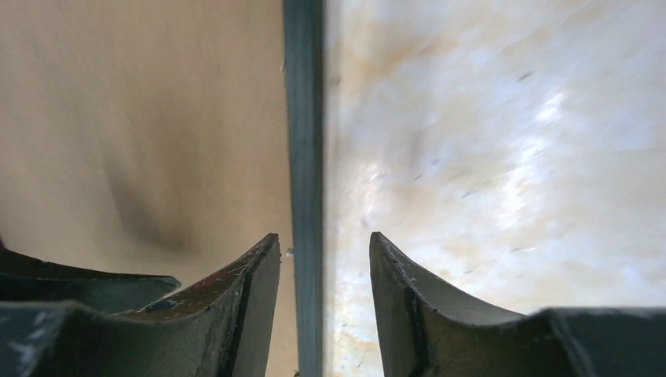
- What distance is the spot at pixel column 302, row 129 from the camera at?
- 18.5 centimeters
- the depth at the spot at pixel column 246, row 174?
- 21.1 centimeters
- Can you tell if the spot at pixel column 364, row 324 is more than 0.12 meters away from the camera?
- yes
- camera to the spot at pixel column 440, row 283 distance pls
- 9.1 centimeters
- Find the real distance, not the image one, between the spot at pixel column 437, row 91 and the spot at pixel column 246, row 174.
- 12.1 centimeters
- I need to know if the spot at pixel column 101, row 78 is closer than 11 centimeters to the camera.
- no
